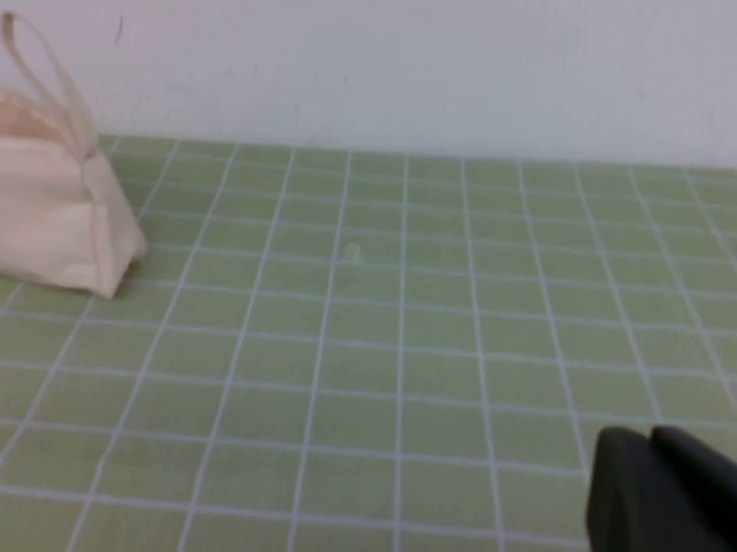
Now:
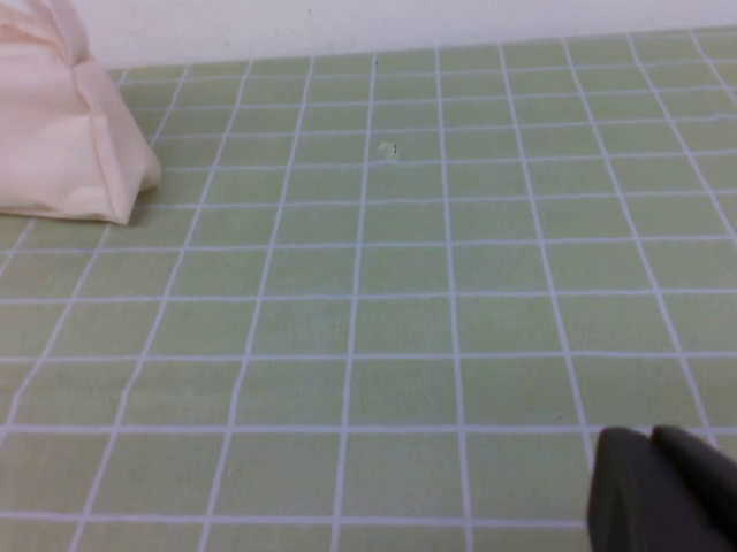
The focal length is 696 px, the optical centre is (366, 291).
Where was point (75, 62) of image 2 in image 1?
[85, 159]
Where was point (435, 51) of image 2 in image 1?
[405, 157]
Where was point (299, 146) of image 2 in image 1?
[275, 236]
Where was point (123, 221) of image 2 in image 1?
[109, 296]
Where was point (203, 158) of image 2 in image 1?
[185, 237]
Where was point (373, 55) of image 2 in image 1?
[349, 154]
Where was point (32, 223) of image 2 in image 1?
[21, 286]
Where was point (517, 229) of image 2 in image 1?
[460, 340]
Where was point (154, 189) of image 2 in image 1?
[138, 263]
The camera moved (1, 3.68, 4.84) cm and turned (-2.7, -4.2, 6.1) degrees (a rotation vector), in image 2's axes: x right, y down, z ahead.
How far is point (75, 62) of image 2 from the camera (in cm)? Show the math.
Same point in image 1: (85, 159)
Lens distortion: small
Corrected for the turn = (85, 159) rotated by (2.7, 4.2, -6.1) degrees = (127, 156)
Parallax in y = 156 − 62 = 94 px
Pixels from centre = 156 − 291 = -135 px
Depth = (focal length × move down − pixels from centre × move ahead) ÷ parallax = (696 × 3.68 − (-135) × 4.84) ÷ 94 = (2561.28 − (-653.4)) ÷ 94 = 3214.68 ÷ 94 = 34.2 cm
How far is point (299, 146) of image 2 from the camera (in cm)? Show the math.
Same point in image 1: (275, 236)
Lens distortion: small
Corrected for the turn = (275, 236) rotated by (2.7, 4.2, -6.1) degrees = (319, 211)
Parallax in y = 211 − 146 = 65 px
Pixels from centre = 211 − 291 = -80 px
Depth = (focal length × move down − pixels from centre × move ahead) ÷ parallax = (696 × 3.68 − (-80) × 4.84) ÷ 65 = (2561.28 − (-387.2)) ÷ 65 = 2948.48 ÷ 65 = 45.4 cm
